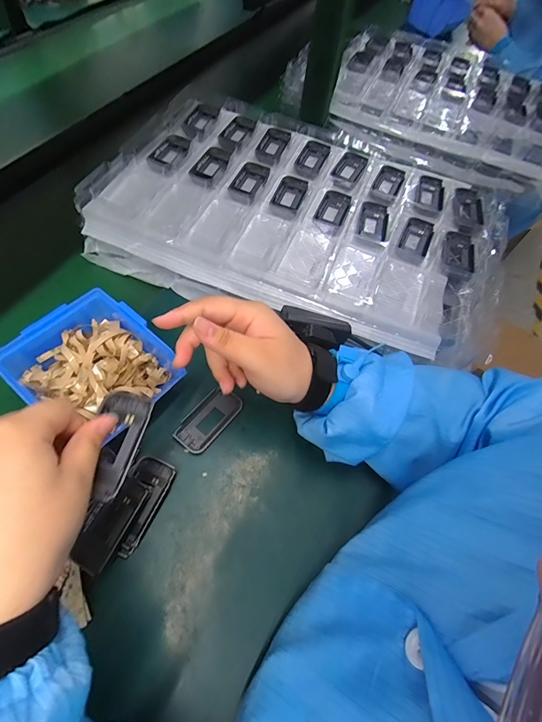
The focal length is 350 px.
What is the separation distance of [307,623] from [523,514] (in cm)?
16.6

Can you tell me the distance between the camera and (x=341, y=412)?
300 millimetres

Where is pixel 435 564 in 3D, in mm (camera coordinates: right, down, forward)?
(110, 137, 237)

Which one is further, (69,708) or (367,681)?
(367,681)

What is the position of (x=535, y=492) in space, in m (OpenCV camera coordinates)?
(0.170, 0.085, 0.227)

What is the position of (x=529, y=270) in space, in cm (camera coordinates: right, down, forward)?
(112.4, -39.6, 153.4)

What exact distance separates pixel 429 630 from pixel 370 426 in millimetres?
140

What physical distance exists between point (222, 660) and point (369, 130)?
779mm

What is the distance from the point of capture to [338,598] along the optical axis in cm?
25.7

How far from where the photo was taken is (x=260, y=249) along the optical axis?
426mm

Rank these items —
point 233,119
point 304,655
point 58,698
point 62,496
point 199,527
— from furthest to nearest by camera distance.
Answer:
point 233,119, point 199,527, point 304,655, point 62,496, point 58,698

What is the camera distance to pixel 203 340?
268mm

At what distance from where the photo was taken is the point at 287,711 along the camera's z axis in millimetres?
215

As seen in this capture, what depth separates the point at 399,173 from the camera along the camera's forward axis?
51.2cm

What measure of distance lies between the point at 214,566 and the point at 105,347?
23.7 centimetres

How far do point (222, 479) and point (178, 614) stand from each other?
11.4 cm

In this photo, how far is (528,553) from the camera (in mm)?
213

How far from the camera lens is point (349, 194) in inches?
19.02

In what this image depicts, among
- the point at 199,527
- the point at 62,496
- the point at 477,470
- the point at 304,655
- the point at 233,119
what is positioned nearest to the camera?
the point at 62,496

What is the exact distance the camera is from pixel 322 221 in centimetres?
45.3

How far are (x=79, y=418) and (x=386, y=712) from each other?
248 millimetres

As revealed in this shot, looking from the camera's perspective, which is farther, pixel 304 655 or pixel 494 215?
pixel 494 215

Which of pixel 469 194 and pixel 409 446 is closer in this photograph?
pixel 409 446
